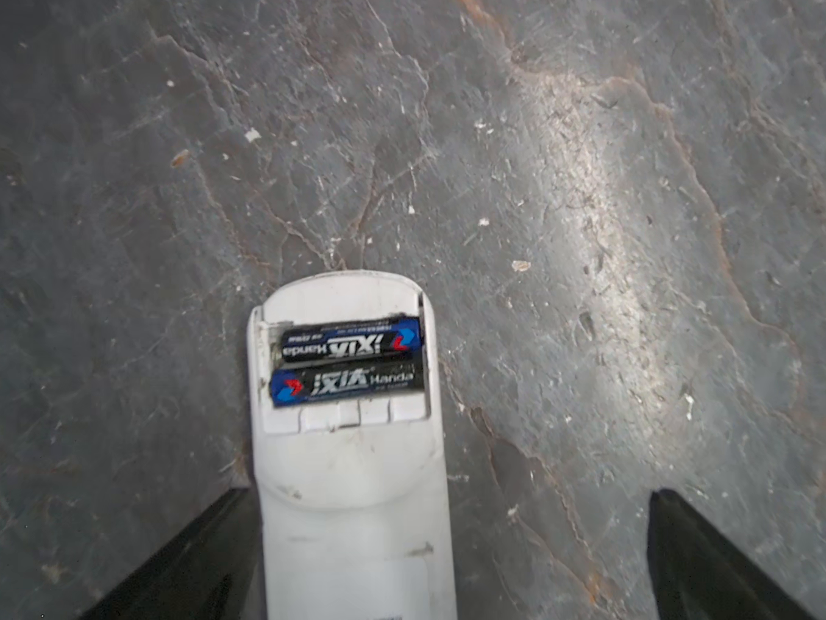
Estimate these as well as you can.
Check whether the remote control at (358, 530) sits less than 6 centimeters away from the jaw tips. Yes.
